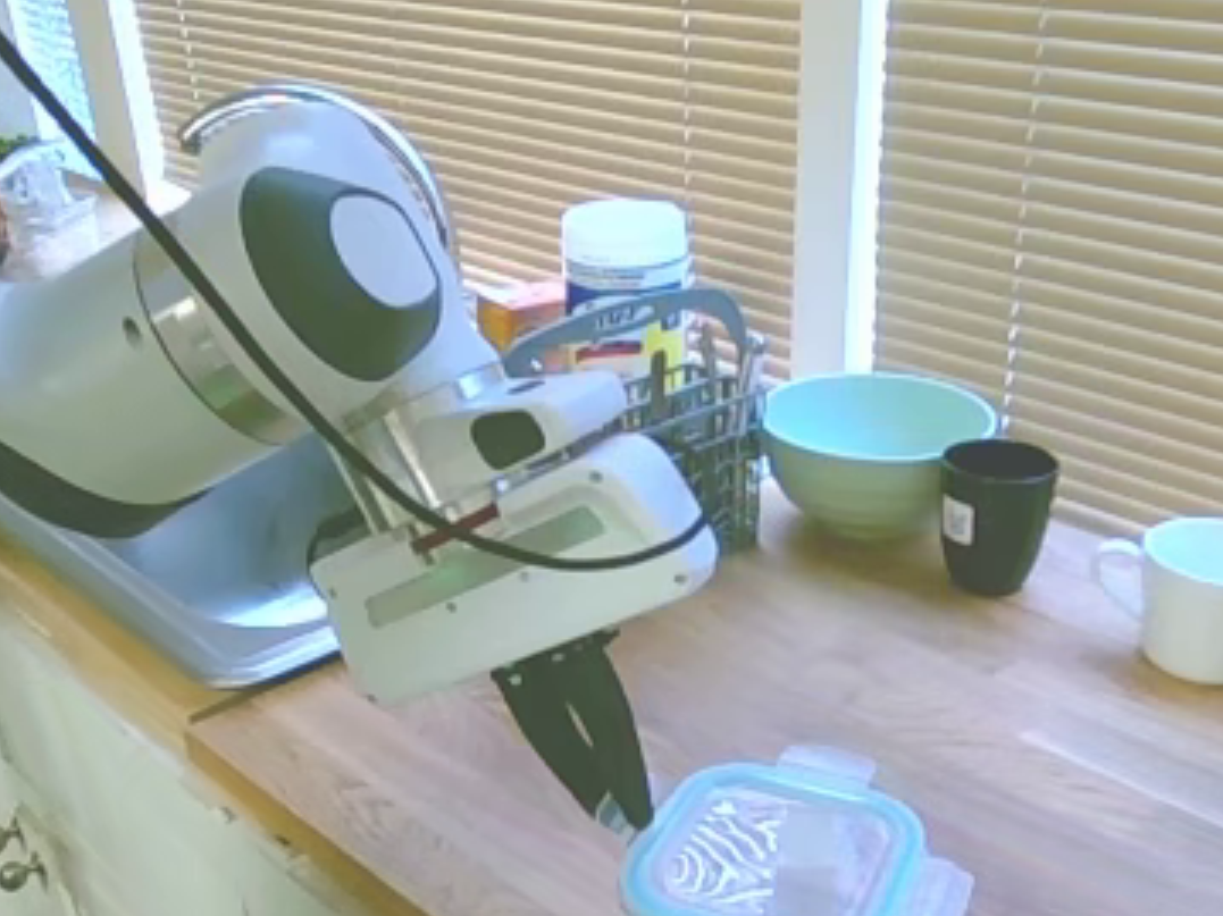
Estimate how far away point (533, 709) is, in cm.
63.2
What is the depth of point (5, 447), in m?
0.486
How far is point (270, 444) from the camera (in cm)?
50.7
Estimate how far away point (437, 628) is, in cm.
62.4
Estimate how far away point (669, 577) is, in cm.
56.5
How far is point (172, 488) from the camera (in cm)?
51.4
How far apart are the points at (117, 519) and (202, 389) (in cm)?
8.2
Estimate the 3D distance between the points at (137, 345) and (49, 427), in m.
0.049
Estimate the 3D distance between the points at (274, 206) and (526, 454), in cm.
13.8
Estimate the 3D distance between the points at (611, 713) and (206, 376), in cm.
24.0
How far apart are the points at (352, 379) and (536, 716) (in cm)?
20.5
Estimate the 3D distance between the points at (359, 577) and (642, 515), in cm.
15.9
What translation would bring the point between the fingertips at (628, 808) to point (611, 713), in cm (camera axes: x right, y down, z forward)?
-0.6, -4.8, -2.3
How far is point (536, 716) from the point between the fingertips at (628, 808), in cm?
6.5
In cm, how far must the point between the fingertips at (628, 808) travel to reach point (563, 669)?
8.2
